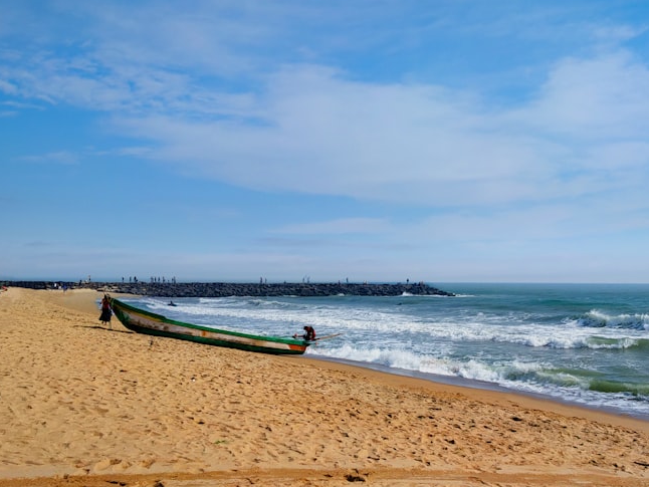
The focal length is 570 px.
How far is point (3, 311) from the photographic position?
25112 mm

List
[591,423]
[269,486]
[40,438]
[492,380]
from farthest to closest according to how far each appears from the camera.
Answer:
[492,380] → [591,423] → [40,438] → [269,486]

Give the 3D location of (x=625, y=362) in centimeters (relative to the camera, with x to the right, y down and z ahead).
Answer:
(1062, 424, 1914)

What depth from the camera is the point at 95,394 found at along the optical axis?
9809mm

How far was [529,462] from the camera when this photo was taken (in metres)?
7.75

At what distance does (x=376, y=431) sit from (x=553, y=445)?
9.45 ft

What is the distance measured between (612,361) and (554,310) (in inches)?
1241

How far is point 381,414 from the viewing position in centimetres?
1042

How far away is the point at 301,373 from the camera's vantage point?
604 inches

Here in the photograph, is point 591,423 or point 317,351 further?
point 317,351

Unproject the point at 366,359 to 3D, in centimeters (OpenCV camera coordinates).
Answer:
(154, 423, 2032)

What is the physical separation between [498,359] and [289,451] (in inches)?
560

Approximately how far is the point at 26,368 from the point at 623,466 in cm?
1080

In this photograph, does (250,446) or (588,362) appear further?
(588,362)

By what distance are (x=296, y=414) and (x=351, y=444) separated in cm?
192

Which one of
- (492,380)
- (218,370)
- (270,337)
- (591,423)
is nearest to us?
(591,423)

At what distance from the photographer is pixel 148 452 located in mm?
6931

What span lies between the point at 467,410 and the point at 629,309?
4657 centimetres

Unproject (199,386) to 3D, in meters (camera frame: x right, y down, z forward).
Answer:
(-2.48, 2.87, 11.53)

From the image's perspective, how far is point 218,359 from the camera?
15780 millimetres

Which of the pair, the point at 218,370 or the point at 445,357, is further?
the point at 445,357

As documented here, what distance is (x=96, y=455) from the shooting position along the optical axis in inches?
264

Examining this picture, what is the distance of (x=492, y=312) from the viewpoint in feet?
154
